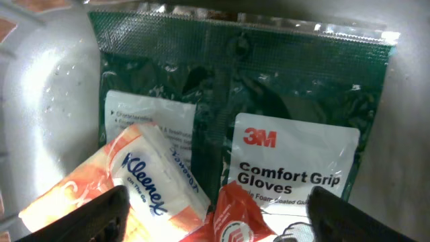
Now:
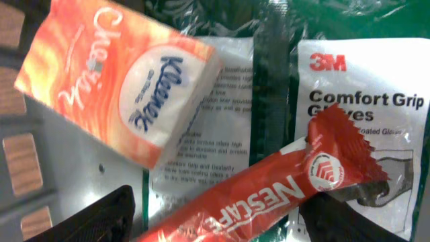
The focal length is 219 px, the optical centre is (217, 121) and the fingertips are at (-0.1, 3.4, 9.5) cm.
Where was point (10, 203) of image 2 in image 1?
out of view
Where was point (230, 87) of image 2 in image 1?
[173, 145]
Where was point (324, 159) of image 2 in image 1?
[234, 228]
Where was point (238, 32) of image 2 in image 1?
[184, 99]
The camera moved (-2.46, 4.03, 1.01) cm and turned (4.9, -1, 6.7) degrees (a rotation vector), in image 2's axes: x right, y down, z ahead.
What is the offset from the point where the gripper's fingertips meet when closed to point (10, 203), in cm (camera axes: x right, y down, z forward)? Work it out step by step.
Match in image 1: out of view, so can't triangulate
Estimated depth ≈ 8.9 cm
Right of the camera = (x - centre x) × depth / focal length = (10 - 217) × 8.9 / 219 = -8.4 cm
Down from the camera = (y - centre y) × depth / focal length = (203 - 121) × 8.9 / 219 = 3.3 cm
From the fingertips = (right, down, depth) - fingertips = (-8.4, 3.3, 8.9) - (-0.1, 3.4, 9.5) = (-8.3, -0.1, -0.6) cm
If I closed now, would that point be between the fingertips? no
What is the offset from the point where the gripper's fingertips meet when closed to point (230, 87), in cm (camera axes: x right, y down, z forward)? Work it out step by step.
Match in image 1: (173, 145)
Lens distortion: small
Without the rotation = (173, 145) rotated by (-4.9, 1, -6.7) degrees = (181, 169)
Shift in y = 169 - 87 = 82 px
Pixels from centre = 169 - 121 = 48 px
Depth = (focal length × move down - pixels from centre × move ahead) / shift = (219 × 4.03 - 48 × 1.01) / 82 = (882.57 - 48.48) / 82 = 834.09 / 82 = 10.2 cm
Right of the camera = (x - centre x) × depth / focal length = (230 - 217) × 10.2 / 219 = 0.6 cm
Down from the camera = (y - centre y) × depth / focal length = (87 - 121) × 10.2 / 219 = -1.6 cm
From the fingertips = (right, down, depth) - fingertips = (0.6, -1.6, 10.2) - (-0.1, 3.4, 9.5) = (0.7, -5.0, 0.7) cm
If I closed now, would that point be between the fingertips? no
